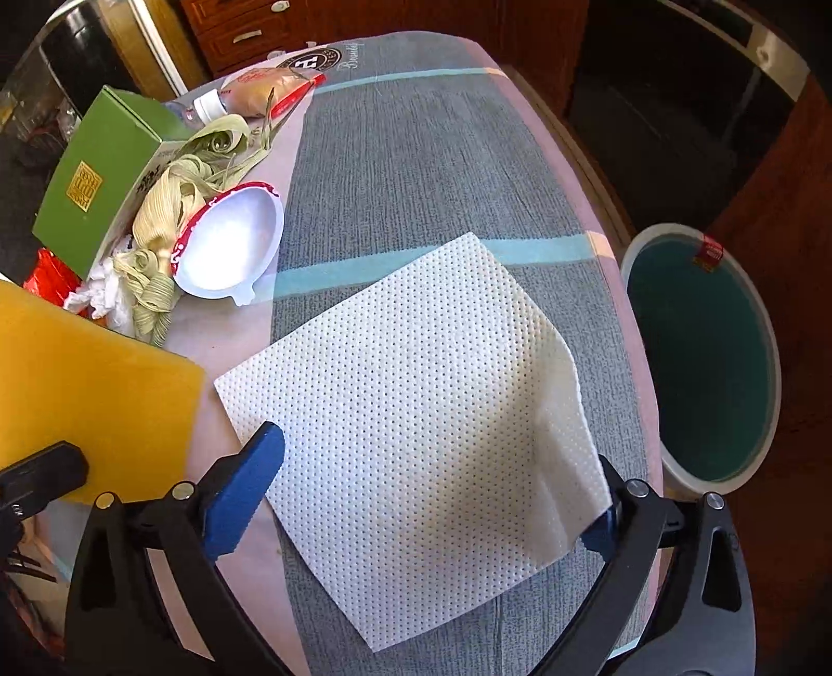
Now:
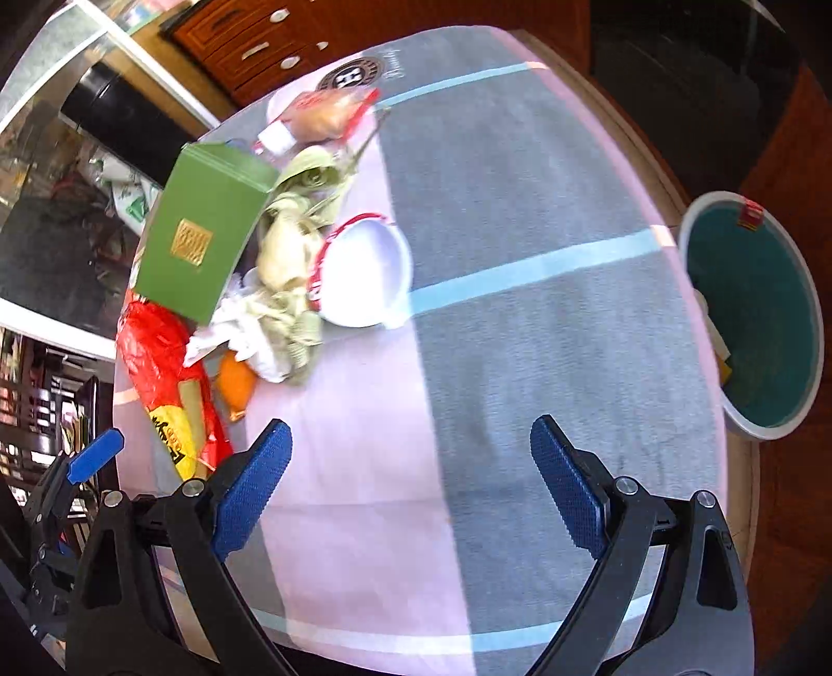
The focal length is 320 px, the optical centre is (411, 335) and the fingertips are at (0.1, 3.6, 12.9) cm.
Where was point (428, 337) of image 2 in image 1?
[281, 323]
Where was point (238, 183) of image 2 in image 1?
[136, 128]
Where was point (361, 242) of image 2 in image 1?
[240, 209]
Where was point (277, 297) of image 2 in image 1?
[139, 255]
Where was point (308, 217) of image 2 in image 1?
[205, 182]
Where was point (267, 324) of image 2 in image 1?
[126, 284]
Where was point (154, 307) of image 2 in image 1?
[57, 261]
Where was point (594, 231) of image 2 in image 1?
[510, 228]
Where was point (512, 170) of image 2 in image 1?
[429, 157]
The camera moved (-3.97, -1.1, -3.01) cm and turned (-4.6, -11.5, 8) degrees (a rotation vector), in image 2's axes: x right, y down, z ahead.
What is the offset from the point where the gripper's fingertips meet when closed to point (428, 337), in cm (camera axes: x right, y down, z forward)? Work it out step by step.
In image 1: (281, 323)
Lens distortion: small
Corrected for the turn = (281, 323) rotated by (4.6, 11.5, -8) degrees = (348, 312)
Parallax in x = 348 - 428 = -80 px
Pixels from centre = 348 - 411 = -63 px
Depth = (focal length * move right - pixels from centre * move ahead) / parallax = (320 * (-3.97) - (-63) * (-3.01)) / (-80) = (-1270.4 - 189.63) / (-80) = -1460.03 / (-80) = 18.3 cm
Right of the camera = (x - centre x) * depth / focal length = (428 - 411) * 18.3 / 320 = 1.0 cm
Down from the camera = (y - centre y) * depth / focal length = (337 - 335) * 18.3 / 320 = 0.1 cm
Offset = (right, down, depth) - fingertips = (1.0, 0.1, 18.3) - (0.1, 3.6, 12.9) = (0.9, -3.5, 5.4) cm
Between the fingers? no
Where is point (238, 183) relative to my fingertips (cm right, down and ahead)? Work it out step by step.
In image 1: (136, 128)
Lens distortion: too large to triangulate
Depth: about 13.6 cm
Right of the camera: about -9.0 cm
Down from the camera: about -7.9 cm
Offset = (right, down, depth) - fingertips = (-9.0, -7.9, 13.6) - (0.1, 3.6, 12.9) = (-9.1, -11.5, 0.7) cm
Between the fingers? no
